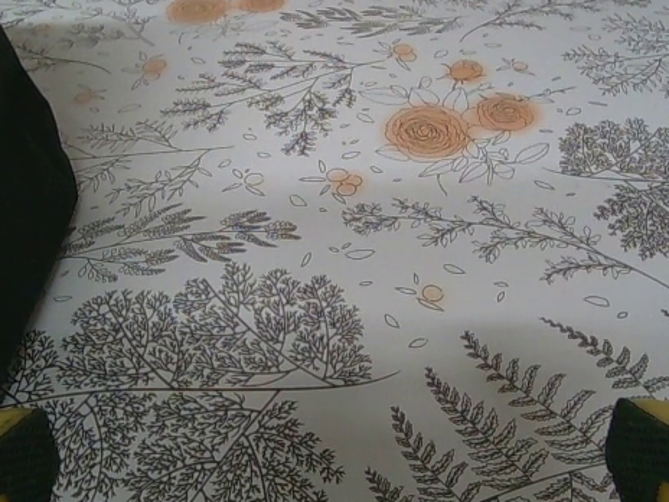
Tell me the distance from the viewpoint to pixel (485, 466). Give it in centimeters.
Around 17.0 cm.
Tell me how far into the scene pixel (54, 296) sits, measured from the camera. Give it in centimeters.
Close to 21.1 cm.
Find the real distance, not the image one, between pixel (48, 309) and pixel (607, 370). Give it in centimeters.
About 19.8 cm apart.
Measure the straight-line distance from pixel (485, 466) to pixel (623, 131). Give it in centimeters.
Approximately 17.8 cm.
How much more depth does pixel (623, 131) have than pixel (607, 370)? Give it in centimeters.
About 7.6 cm further away.
